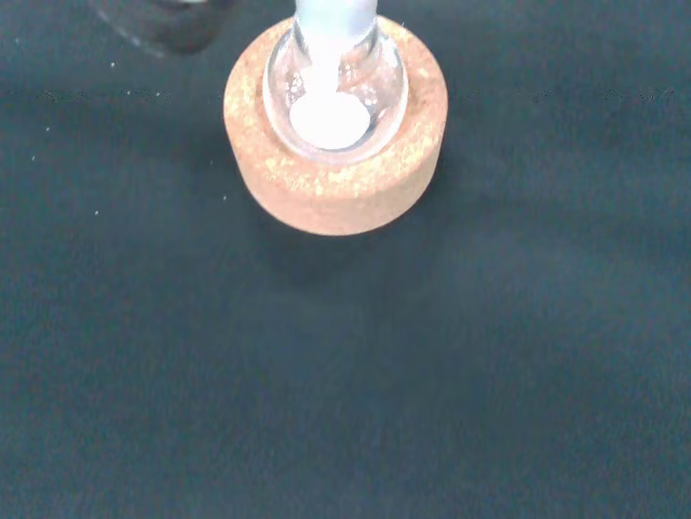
(1) How far is the surface at [252, 453] from me, looking through this camera?
Solution: 8 in
(2) What's the straight distance from the surface at [355, 159] over to the surface at [79, 110]?
Solution: 5 in
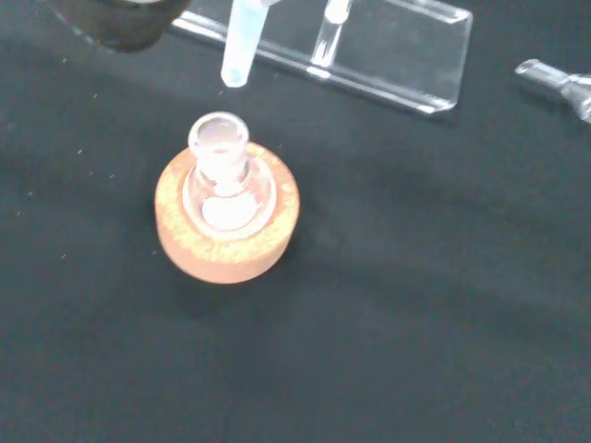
(3) How far is the surface at [140, 332] from me, looking through this camera?
Solution: 12 in
(4) What's the straight distance from the surface at [201, 412] over to the surface at [119, 102]?
Solution: 8 in
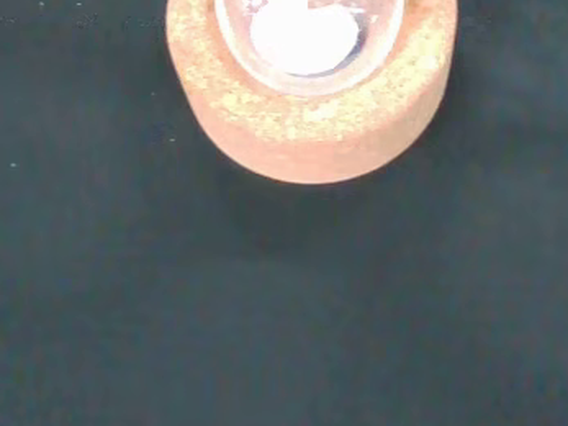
(5) How far is the surface at [213, 223] from me, looking through this camera?
Solution: 11 in
(6) What's the straight distance from the surface at [213, 223] over to the surface at [261, 380]?
Solution: 2 in
